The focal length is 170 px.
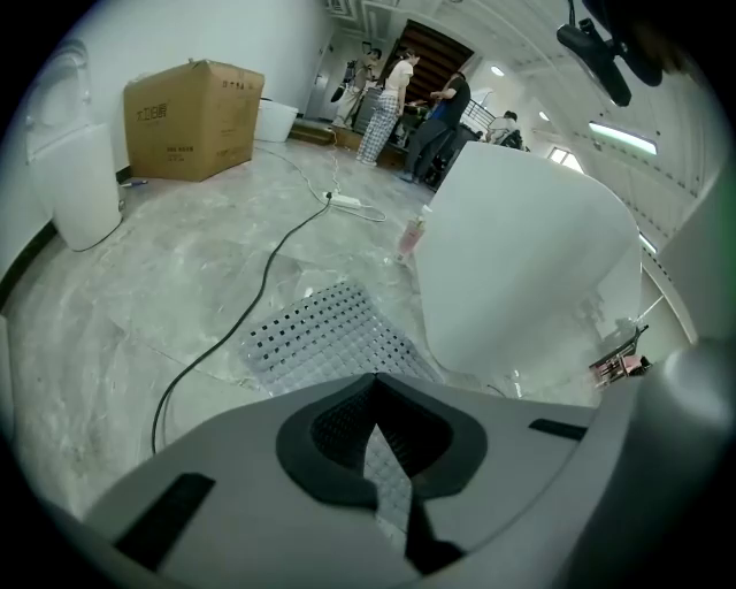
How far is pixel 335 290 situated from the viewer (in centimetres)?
51.6

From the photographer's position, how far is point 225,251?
1.505 feet

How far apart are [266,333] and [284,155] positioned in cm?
170.4

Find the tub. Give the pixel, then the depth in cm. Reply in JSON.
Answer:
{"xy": [519, 266], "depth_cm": 29.6}

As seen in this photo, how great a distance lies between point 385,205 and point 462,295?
3.162ft

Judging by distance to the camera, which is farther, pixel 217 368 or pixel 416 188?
pixel 416 188

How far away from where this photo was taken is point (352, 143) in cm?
245.4

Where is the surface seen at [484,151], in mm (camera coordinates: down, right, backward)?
(-487, 403, -446)

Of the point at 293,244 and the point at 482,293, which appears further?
the point at 293,244

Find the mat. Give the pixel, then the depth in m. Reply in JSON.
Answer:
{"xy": [327, 335], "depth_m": 0.418}

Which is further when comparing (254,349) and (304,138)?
(304,138)

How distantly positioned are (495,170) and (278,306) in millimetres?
733

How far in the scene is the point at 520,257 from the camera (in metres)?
0.30

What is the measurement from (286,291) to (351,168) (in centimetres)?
170.1

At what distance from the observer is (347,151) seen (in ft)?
7.66

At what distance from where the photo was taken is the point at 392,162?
103.75 inches

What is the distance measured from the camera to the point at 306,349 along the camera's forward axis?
378 millimetres

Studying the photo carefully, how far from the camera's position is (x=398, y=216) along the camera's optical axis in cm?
110.0

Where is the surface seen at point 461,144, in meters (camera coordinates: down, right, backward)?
(-2.655, 1.676, -2.397)
